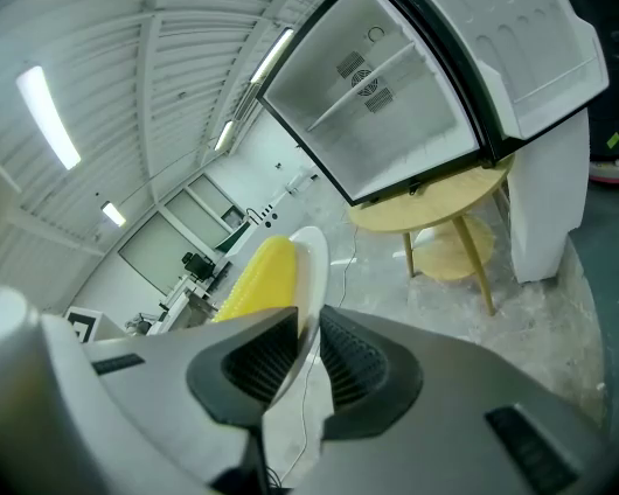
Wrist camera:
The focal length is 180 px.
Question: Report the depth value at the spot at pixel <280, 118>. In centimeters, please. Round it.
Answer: 42 cm.

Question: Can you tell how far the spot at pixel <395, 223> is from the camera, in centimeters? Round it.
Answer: 41 cm.

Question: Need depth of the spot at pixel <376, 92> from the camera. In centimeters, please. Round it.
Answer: 41 cm.

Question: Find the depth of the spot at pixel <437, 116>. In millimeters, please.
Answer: 373 mm.

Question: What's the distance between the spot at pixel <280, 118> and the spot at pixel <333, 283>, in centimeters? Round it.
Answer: 133 cm.

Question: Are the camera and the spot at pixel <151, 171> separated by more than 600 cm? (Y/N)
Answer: N.

